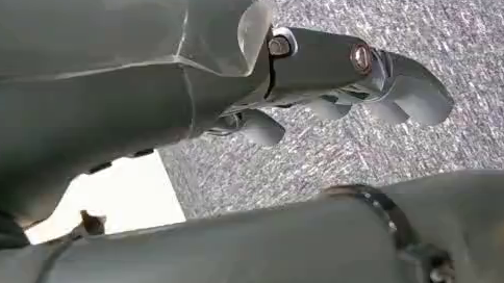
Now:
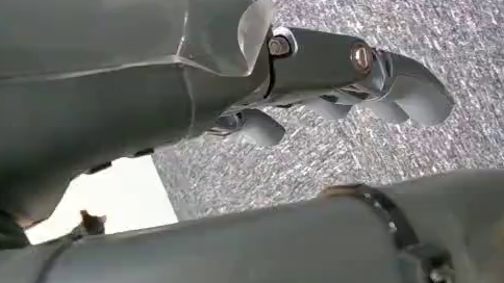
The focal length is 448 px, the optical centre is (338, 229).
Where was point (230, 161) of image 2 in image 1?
[238, 161]
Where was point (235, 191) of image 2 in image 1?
[243, 191]
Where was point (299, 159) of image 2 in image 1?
[306, 160]
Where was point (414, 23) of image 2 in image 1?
[424, 24]
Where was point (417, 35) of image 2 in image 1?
[426, 37]
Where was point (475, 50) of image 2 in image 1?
[484, 52]
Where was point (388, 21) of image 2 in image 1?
[398, 22]
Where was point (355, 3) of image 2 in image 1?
[365, 4]
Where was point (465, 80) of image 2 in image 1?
[474, 83]
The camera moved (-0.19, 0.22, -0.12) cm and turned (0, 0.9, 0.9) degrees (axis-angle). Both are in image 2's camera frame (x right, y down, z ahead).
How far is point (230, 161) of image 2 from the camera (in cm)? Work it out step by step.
Match in image 1: (238, 161)
Lens distortion: small
Without the rotation = (238, 161) rotated by (0, -0.9, -0.9) degrees = (230, 162)
Parallax in y = 162 - 161 = 1 px, too small to triangulate
Depth ≈ 132.7 cm
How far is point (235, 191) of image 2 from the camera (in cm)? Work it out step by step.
Match in image 1: (243, 191)
Lens distortion: small
Without the rotation = (243, 191) rotated by (0, -0.9, -0.9) degrees = (235, 192)
Parallax in y = 192 - 191 = 1 px, too small to triangulate
Depth ≈ 135.3 cm
